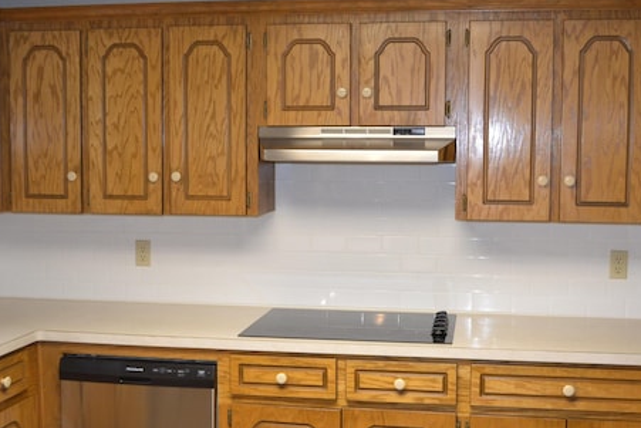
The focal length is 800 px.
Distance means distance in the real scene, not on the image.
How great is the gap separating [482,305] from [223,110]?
134 centimetres

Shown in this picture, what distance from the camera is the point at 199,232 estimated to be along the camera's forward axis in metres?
3.57

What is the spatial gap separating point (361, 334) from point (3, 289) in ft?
5.87

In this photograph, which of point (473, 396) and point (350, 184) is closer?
point (473, 396)

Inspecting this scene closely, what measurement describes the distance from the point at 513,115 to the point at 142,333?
1.61 m

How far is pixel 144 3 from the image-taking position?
3227 mm

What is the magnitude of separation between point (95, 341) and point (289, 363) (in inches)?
29.1

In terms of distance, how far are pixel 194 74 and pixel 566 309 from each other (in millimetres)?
1790

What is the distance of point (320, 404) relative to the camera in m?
2.90

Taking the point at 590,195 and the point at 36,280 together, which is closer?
the point at 590,195

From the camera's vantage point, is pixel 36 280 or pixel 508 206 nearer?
pixel 508 206

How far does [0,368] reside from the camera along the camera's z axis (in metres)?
2.85

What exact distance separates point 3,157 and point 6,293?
0.73 metres

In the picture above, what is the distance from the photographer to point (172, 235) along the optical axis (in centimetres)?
358

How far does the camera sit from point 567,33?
294 centimetres

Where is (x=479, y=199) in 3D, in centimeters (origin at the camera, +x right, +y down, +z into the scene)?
(60, -5, 303)

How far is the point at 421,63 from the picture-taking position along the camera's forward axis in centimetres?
301

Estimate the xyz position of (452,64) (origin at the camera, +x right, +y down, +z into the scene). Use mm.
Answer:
(496, -560, 3008)

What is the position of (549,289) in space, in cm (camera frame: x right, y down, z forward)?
(95, 31, 331)

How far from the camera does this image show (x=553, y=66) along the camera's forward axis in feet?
9.69

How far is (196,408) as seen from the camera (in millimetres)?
2974
